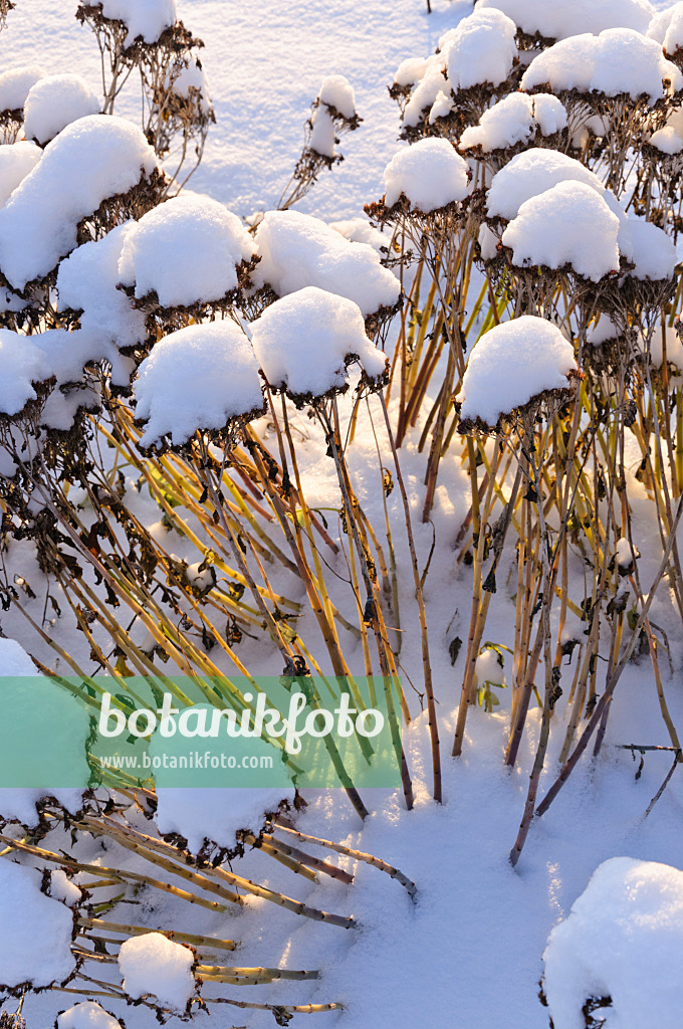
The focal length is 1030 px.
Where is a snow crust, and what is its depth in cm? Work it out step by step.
Position in the image: (320, 261)
Endpoints: (255, 236), (399, 293)
Size in pixels = sqrt((399 - 255)**2 + (293 - 236)**2) = 155 px
Actual size ~ 12.0 cm
Depth = focal length * actual size / size in pixels = 1030 * 12.0 / 155 = 79.7 cm
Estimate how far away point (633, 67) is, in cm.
83.6
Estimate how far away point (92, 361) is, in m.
0.80
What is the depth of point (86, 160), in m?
0.82
